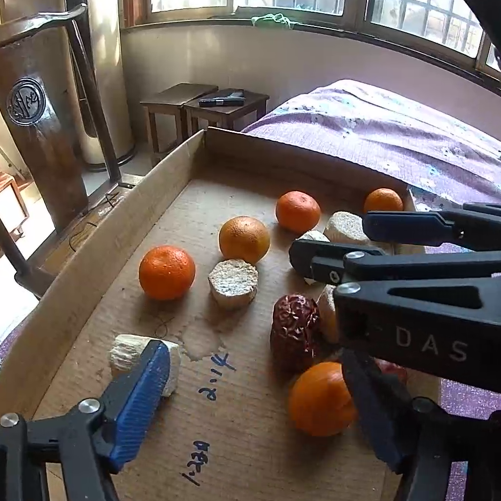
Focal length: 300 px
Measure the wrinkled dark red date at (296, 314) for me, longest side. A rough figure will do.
4 centimetres

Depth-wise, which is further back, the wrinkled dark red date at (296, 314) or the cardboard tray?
The wrinkled dark red date

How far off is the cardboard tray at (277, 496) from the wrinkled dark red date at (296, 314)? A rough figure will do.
10 centimetres

